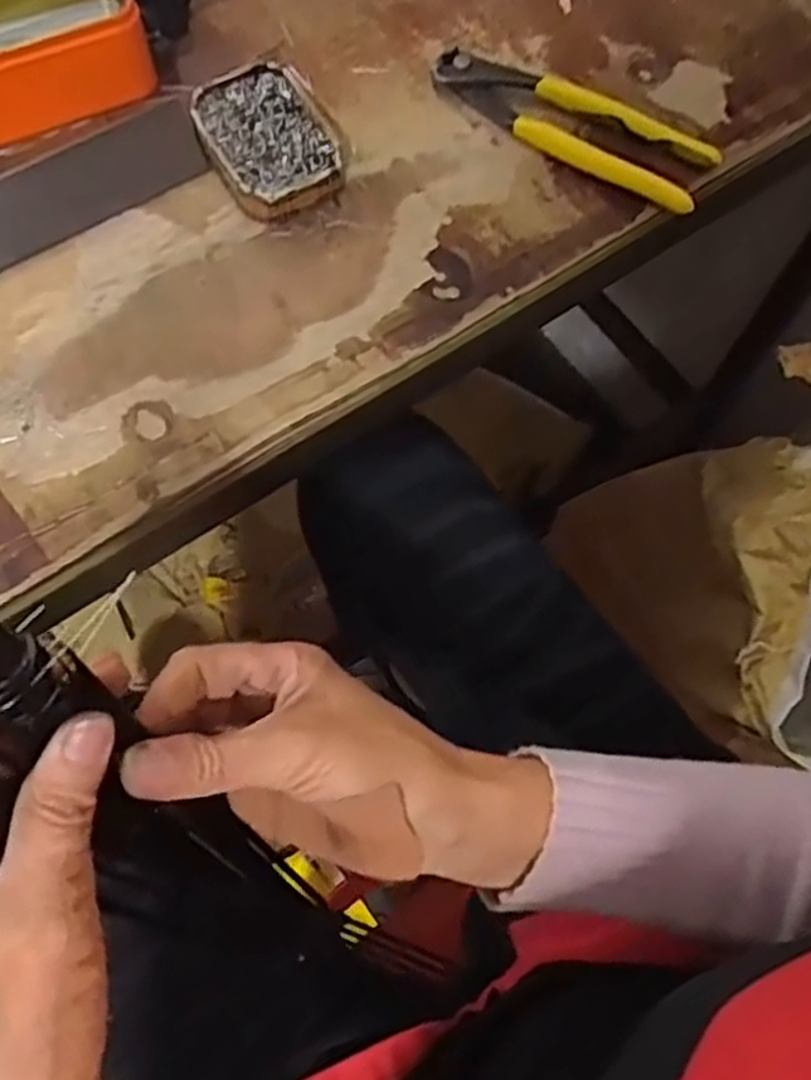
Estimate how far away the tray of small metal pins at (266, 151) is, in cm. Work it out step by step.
Edges: (231, 72), (309, 206)
True size across the line of sight ~ 8.5 cm
Size in pixels = sqrt((309 - 231)**2 + (206 - 72)**2) = 155 px
Focal length ~ 840 px
Depth = focal length * true size / size in pixels = 840 * 8.5 / 155 = 46.1 cm
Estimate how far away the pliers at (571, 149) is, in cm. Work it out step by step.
Edges: (431, 75), (692, 198)
True size across the line of sight ~ 16.3 cm
Size in pixels = sqrt((692 - 431)**2 + (198 - 75)**2) = 289 px
Depth = focal length * true size / size in pixels = 840 * 16.3 / 289 = 47.4 cm
